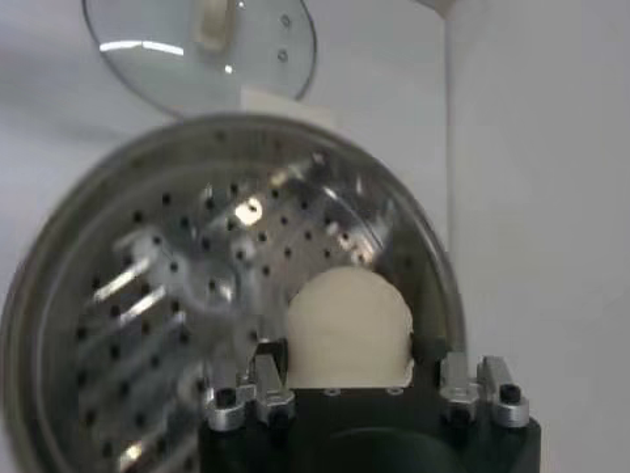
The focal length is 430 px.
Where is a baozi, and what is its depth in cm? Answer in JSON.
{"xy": [350, 325], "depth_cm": 23.0}
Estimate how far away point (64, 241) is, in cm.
26.2
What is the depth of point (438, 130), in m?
0.668
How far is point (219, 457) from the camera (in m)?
0.134
